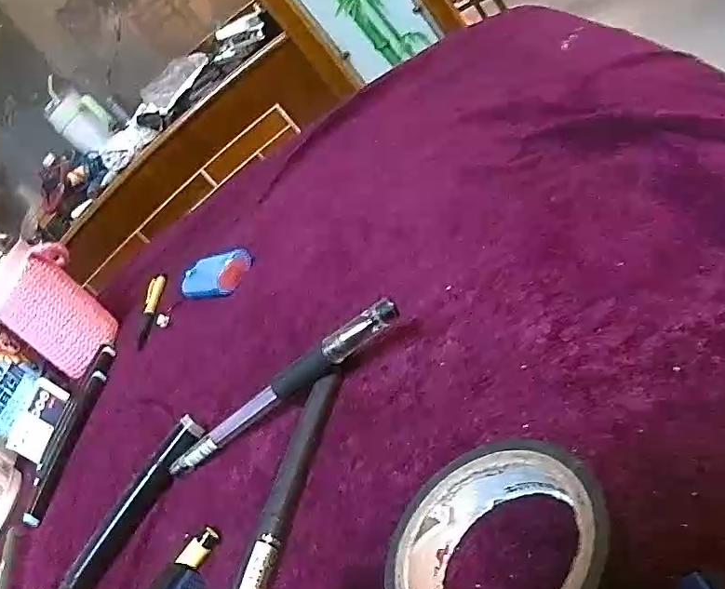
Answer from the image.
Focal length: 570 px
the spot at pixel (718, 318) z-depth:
14.2 centimeters
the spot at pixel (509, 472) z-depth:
13.7 centimeters
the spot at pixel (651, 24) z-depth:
214.9 centimeters
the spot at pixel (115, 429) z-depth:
38.3 centimeters
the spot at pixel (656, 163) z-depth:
20.9 centimeters
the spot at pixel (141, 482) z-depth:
27.1 centimeters
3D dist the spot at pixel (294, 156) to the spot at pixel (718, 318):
47.0 centimeters
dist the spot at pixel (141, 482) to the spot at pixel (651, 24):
268.9 centimeters
